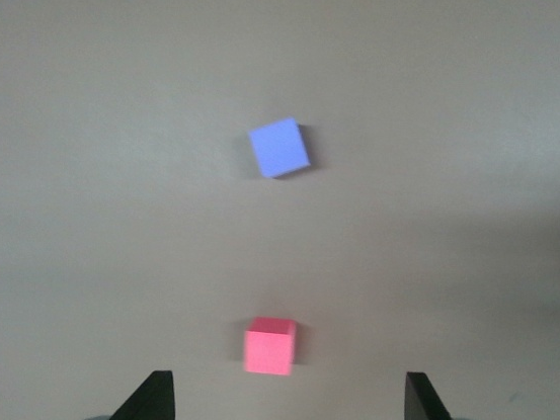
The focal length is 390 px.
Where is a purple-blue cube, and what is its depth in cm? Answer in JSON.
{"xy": [277, 145], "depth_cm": 50.3}
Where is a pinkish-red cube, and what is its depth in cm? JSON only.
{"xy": [268, 348], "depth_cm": 55.3}
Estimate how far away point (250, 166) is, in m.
0.567
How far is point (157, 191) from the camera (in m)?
0.579
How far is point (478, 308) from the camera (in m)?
0.587
